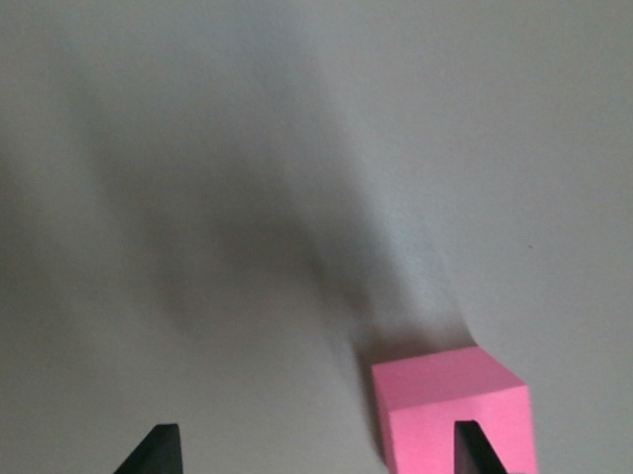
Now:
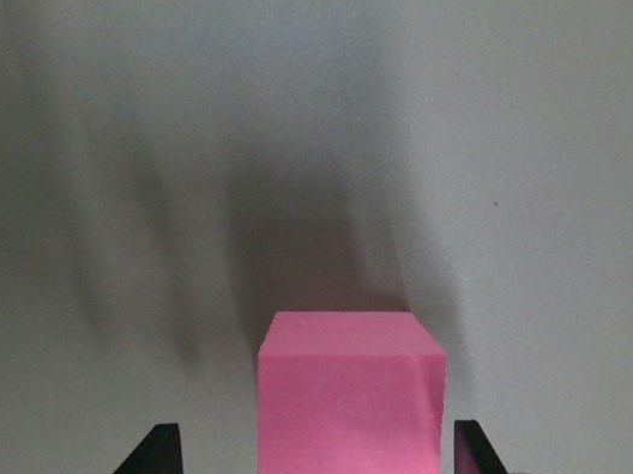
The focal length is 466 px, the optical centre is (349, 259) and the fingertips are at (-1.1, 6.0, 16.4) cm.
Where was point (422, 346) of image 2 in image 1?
[505, 380]
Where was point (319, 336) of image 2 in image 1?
[422, 385]
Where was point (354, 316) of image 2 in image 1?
[435, 359]
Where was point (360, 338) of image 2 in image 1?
[454, 381]
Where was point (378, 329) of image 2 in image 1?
[462, 369]
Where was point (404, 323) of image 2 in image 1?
[479, 359]
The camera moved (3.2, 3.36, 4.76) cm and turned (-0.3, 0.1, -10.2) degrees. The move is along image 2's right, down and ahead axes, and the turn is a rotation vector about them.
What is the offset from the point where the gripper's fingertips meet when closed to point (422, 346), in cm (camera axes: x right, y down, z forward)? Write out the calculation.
Same point in image 1: (505, 380)
Lens distortion: small
Without the rotation = (505, 380) rotated by (0.3, -0.1, 10.2) degrees = (480, 403)
Disparity in x = 480 - 422 = 58 px
Pixels from centre = 480 - 349 = 131 px
Depth = (focal length · move right - pixels from centre · move ahead) / disparity = (466 · 3.2 - 131 · 4.76) / 58 = (1491.2 - 623.56) / 58 = 867.64 / 58 = 15.0 cm
Right of the camera = (x - centre x) · depth / focal length = (422 - 349) · 15.0 / 466 = 2.3 cm
Down from the camera = (y - centre y) · depth / focal length = (346 - 259) · 15.0 / 466 = 2.8 cm
From the fingertips = (right, down, depth) - fingertips = (2.3, 2.8, 15.0) - (-1.1, 6.0, 16.4) = (3.4, -3.2, -1.4) cm
Would the fingertips close on that exact spot? no
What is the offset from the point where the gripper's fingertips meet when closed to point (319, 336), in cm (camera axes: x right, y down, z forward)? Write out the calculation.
Same point in image 1: (422, 385)
Lens distortion: small
Without the rotation = (422, 385) rotated by (0.3, -0.1, 10.2) degrees = (398, 393)
Disparity in x = 398 - 319 = 79 px
Pixels from centre = 398 - 349 = 49 px
Depth = (focal length · move right - pixels from centre · move ahead) / disparity = (466 · 3.2 - 49 · 4.76) / 79 = (1491.2 - 233.24) / 79 = 1257.96 / 79 = 15.9 cm
Right of the camera = (x - centre x) · depth / focal length = (319 - 349) · 15.9 / 466 = -1.0 cm
Down from the camera = (y - centre y) · depth / focal length = (336 - 259) · 15.9 / 466 = 2.6 cm
From the fingertips = (right, down, depth) - fingertips = (-1.0, 2.6, 15.9) - (-1.1, 6.0, 16.4) = (0.1, -3.4, -0.5) cm
Would the fingertips close on that exact spot? no
